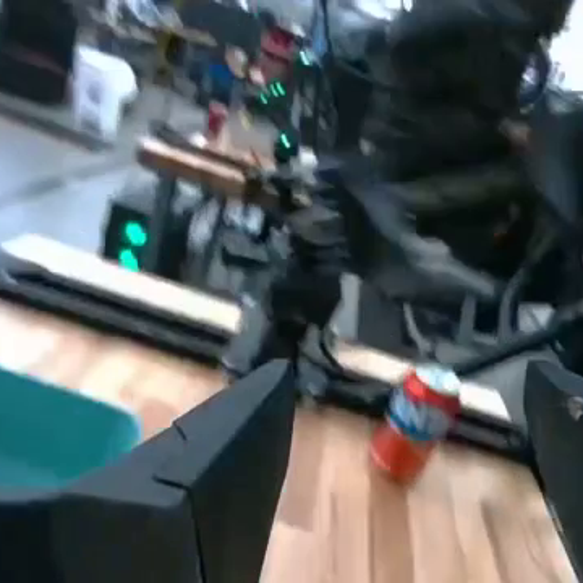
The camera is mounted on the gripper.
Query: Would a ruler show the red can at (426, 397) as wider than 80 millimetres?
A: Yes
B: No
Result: B: No
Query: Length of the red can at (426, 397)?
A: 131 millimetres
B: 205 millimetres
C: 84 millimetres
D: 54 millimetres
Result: A: 131 millimetres
